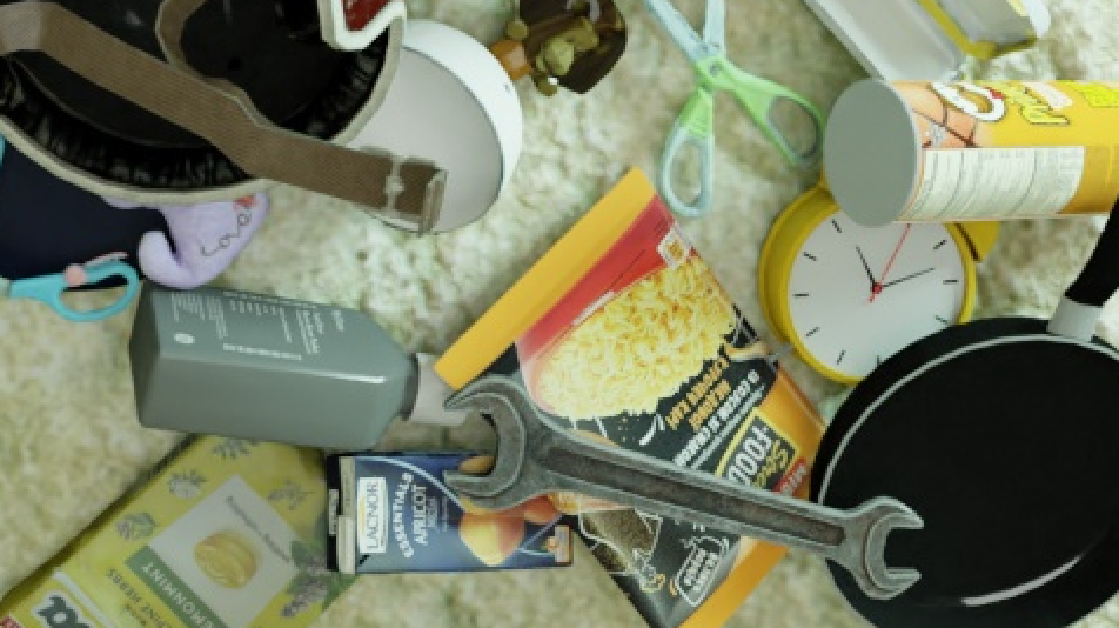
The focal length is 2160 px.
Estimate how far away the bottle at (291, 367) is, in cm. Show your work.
Endpoints: (128, 352), (418, 389)
True size: about 15.1 cm
Apparent size = sqrt((418 - 128)^2 + (389 - 352)^2) = 292 px
Depth = focal length * true size / apparent size = 2160 * 15.1 / 292 = 111.7 cm
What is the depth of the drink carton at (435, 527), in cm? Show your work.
Endpoints: (328, 518), (561, 512)
True size: about 12.3 cm
Apparent size = sqrt((561 - 328)^2 + (518 - 512)^2) = 233 px
Depth = focal length * true size / apparent size = 2160 * 12.3 / 233 = 114.0 cm
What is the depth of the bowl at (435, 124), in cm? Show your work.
Endpoints: (507, 71), (433, 228)
True size: about 9.0 cm
Apparent size = sqrt((507 - 433)^2 + (228 - 71)^2) = 174 px
Depth = focal length * true size / apparent size = 2160 * 9.0 / 174 = 111.7 cm
